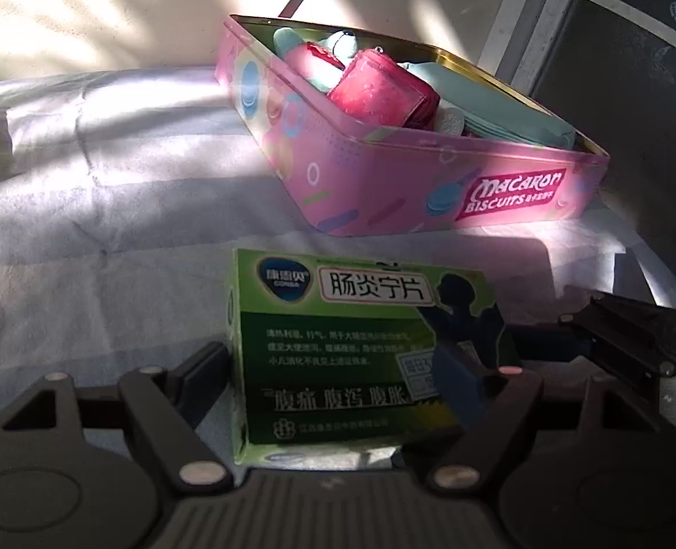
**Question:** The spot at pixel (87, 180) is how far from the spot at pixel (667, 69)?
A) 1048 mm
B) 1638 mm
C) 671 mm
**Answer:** C) 671 mm

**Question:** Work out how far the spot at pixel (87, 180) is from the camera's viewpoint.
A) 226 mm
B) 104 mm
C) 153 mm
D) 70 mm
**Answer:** A) 226 mm

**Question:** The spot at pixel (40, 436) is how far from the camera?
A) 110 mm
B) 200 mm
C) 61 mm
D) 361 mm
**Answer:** C) 61 mm

